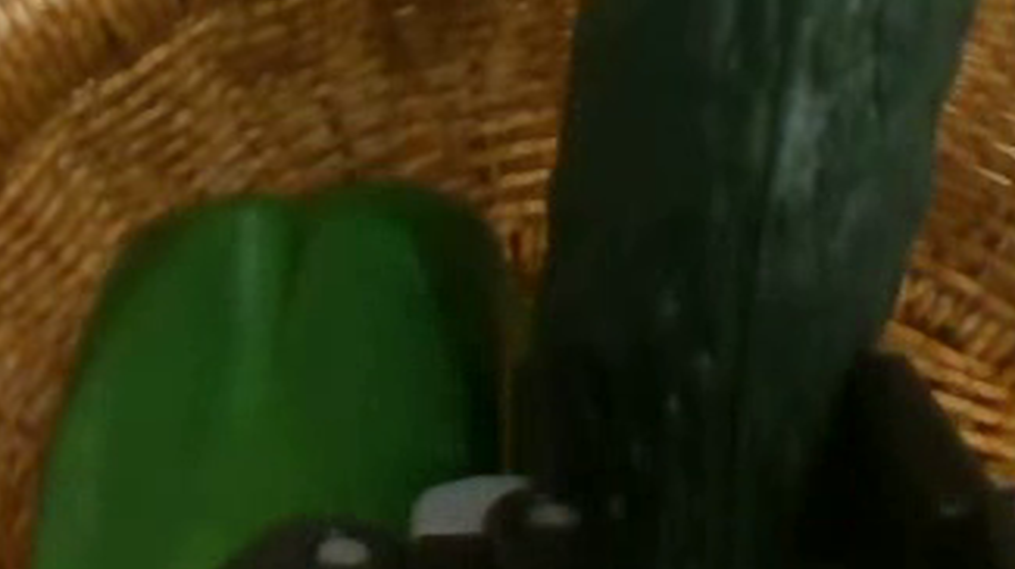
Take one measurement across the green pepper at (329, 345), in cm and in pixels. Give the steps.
True size ≈ 6.8 cm
Edges: (40, 506), (501, 250)
Size in the image = √((501 - 40)² + (506 - 250)²) = 527 px
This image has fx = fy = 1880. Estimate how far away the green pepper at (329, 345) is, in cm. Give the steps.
Distance from the camera = focal length × true size / size in the image = 1880 × 6.8 / 527 = 24.3 cm
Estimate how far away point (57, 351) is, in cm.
28.1
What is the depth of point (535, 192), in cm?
29.6
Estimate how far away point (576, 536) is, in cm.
13.0
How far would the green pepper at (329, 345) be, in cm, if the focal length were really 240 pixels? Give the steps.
Distance from the camera = focal length × true size / size in the image = 240 × 6.8 / 527 = 3.1 cm
